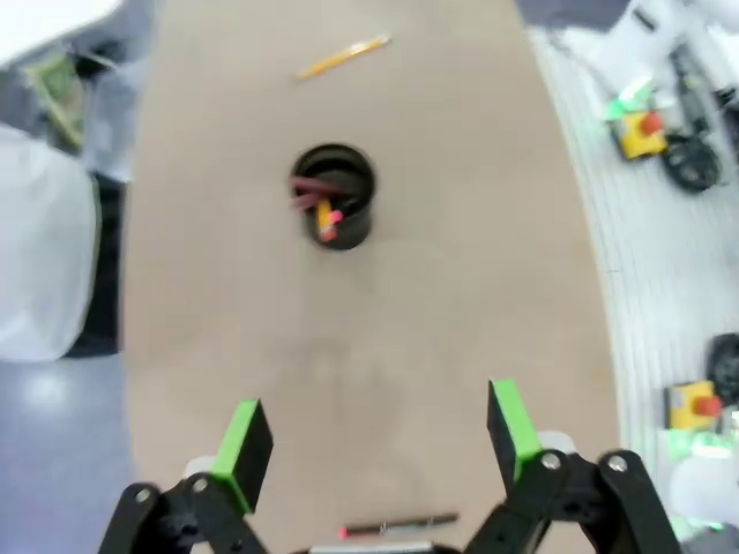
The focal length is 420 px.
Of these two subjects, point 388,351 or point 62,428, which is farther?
point 62,428

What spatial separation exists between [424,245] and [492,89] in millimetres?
258

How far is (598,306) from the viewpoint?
18.64 inches

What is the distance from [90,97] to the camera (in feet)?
4.41

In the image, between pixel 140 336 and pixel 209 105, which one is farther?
pixel 209 105

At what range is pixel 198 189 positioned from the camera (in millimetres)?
478

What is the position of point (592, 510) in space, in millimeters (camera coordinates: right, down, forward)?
(57, 58, 87)

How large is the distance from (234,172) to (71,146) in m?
1.38

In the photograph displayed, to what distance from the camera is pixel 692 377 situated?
1.946ft

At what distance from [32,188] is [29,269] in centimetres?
11.6

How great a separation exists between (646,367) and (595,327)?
0.24 meters

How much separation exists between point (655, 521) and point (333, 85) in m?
0.56

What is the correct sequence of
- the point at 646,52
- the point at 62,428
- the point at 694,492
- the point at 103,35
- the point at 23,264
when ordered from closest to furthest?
the point at 23,264 → the point at 694,492 → the point at 646,52 → the point at 62,428 → the point at 103,35

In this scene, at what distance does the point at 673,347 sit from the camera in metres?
0.60

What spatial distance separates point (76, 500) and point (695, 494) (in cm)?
195.3

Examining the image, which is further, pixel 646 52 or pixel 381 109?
pixel 646 52

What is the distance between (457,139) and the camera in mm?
507

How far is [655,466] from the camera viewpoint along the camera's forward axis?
0.56 metres

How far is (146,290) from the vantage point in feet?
1.49

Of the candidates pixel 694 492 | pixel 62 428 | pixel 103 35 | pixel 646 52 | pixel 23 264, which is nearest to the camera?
pixel 23 264

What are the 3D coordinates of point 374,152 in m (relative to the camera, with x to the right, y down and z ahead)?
(0.002, -0.166, 0.497)

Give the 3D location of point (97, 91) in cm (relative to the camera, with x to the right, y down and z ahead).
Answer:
(-116.7, -83.1, 136.2)

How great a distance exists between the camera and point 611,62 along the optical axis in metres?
0.64
